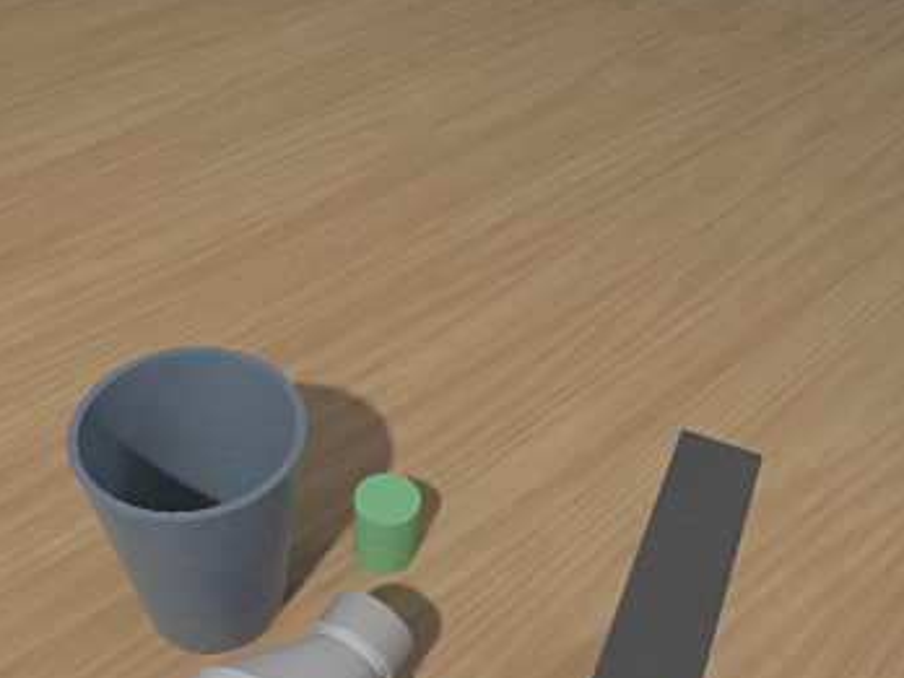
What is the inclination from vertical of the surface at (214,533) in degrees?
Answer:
About 7 degrees.
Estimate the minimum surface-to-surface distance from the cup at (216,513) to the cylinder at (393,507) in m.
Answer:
About 0.025 meters.
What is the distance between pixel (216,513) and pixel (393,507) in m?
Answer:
About 0.094 meters.
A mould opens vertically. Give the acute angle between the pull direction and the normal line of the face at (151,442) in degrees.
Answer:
About 83 degrees.
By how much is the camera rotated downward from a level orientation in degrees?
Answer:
About 41 degrees.
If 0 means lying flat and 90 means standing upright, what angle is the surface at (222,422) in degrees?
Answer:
About 83 degrees.
